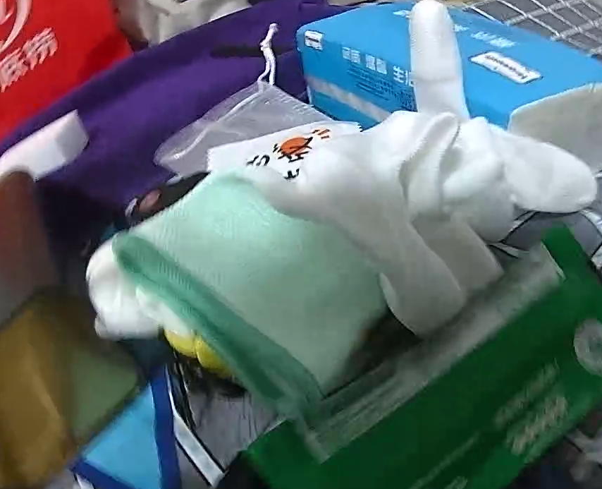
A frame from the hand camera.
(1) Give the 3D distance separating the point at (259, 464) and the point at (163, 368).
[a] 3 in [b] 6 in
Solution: a
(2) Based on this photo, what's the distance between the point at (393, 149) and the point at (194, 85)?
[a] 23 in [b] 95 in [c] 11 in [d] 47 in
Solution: c
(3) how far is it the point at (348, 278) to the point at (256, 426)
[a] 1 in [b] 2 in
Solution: b
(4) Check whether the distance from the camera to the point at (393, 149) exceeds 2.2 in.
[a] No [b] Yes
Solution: b
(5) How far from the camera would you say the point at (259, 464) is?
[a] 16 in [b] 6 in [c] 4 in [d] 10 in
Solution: c
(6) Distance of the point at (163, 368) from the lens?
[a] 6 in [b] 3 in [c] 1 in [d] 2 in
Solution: a
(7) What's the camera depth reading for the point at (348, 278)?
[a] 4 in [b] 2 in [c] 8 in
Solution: a
